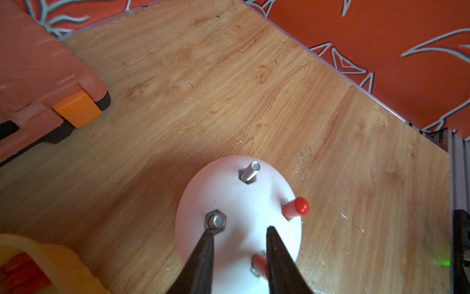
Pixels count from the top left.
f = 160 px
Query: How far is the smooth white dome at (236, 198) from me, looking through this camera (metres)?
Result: Approx. 0.123 m.
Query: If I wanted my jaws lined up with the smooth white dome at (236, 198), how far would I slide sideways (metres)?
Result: Left 0.001 m.
